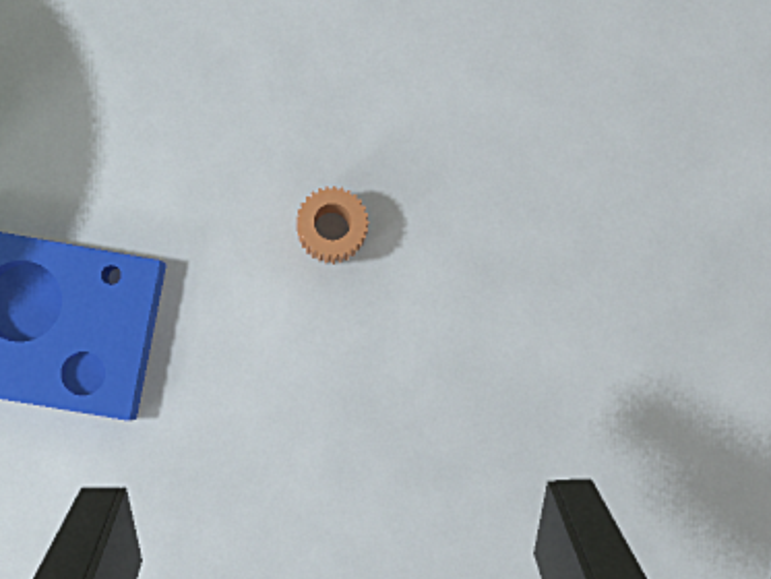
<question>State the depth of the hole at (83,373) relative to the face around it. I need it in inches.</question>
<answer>0.2</answer>
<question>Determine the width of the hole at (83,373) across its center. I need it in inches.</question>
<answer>0.7</answer>
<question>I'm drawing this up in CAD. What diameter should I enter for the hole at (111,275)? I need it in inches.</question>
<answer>0.3</answer>
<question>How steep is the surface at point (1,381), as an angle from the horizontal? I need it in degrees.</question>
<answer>0</answer>
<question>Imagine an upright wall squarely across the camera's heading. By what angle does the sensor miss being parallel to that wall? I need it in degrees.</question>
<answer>82</answer>
